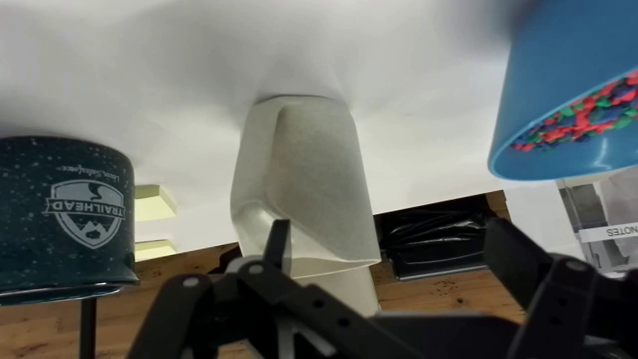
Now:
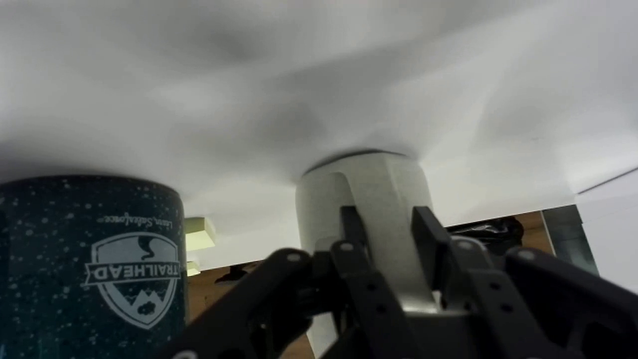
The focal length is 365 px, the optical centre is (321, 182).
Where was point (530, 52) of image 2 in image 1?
[343, 41]
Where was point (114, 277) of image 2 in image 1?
[68, 209]
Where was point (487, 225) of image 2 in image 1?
[469, 221]
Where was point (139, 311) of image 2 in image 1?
[87, 235]
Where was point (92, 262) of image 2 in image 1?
[51, 197]
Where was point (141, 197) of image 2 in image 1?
[93, 155]
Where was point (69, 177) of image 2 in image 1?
[36, 137]
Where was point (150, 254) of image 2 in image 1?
[98, 197]
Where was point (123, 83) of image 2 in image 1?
[60, 60]
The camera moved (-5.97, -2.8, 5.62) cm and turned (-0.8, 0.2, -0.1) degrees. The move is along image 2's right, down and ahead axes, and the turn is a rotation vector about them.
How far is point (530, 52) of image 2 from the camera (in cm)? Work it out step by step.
Same point in image 1: (343, 41)
Lens distortion: small
Corrected for the turn = (343, 41) rotated by (0.8, -0.2, 0.1) degrees = (342, 35)
Disparity in x = 342 - 530 = -188 px
Pixels from centre = 342 - 321 = 21 px
Depth = (focal length · move right - pixels from centre · move ahead) / disparity = (365 · (-5.97) - 21 · 5.62) / (-188) = (-2179.05 - 118.02) / (-188) = -2297.07 / (-188) = 12.2 cm
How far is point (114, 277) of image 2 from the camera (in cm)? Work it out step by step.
Same point in image 1: (68, 209)
Lens distortion: small
Corrected for the turn = (68, 209) rotated by (0.8, -0.2, 0.1) degrees = (66, 203)
Disparity in y = 203 - 277 = -74 px
Pixels from centre = 203 - 182 = 21 px
Depth = (focal length · move down - pixels from centre · move ahead) / disparity = (365 · (-2.8) - 21 · 5.62) / (-74) = (-1022 - 118.02) / (-74) = -1140.02 / (-74) = 15.4 cm
